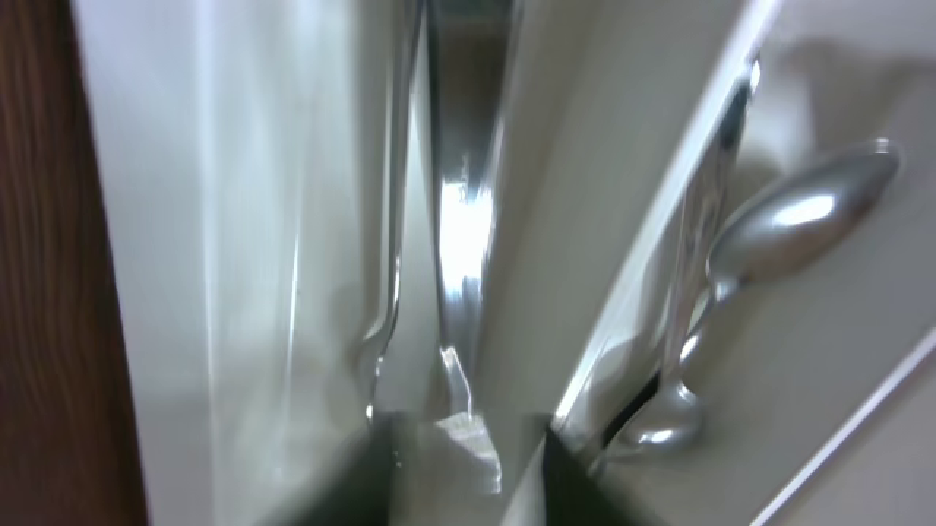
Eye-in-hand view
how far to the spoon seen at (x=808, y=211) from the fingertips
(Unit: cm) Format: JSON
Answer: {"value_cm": 14.2}
